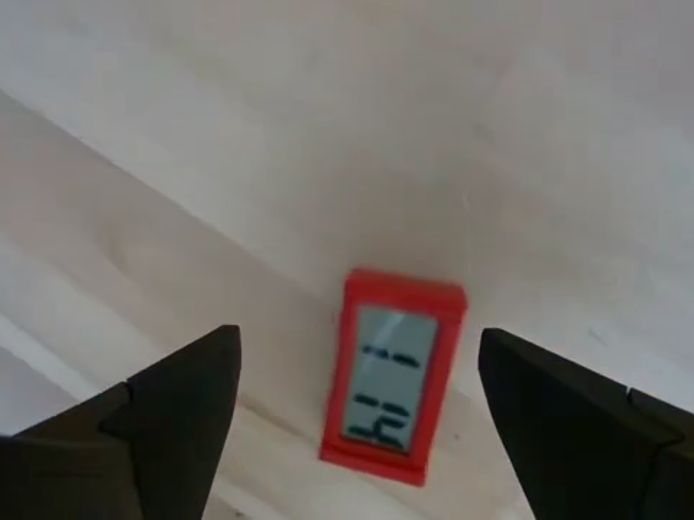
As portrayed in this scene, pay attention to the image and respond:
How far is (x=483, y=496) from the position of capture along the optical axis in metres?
0.162

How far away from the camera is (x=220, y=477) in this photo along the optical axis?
179mm

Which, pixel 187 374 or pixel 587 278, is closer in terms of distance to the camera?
pixel 187 374

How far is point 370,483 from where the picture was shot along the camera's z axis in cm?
16.8

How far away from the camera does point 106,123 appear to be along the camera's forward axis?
0.491 feet

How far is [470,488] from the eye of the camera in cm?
16.2

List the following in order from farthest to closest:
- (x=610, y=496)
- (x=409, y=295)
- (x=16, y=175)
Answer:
1. (x=16, y=175)
2. (x=409, y=295)
3. (x=610, y=496)

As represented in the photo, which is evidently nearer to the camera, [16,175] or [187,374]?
[187,374]

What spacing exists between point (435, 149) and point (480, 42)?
30 mm

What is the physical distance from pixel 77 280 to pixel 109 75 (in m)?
0.074

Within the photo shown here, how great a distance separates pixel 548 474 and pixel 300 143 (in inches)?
4.17

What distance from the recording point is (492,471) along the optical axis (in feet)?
0.523

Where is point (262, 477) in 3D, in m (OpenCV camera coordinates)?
(-0.032, 0.083, 0.175)

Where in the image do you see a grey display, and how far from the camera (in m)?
(393, 390), 0.145 m

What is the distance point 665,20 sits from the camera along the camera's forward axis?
121 mm

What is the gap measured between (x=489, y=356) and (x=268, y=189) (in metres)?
0.083

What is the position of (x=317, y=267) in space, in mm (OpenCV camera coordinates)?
(-10, 3, 151)

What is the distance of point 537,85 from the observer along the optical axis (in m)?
0.129
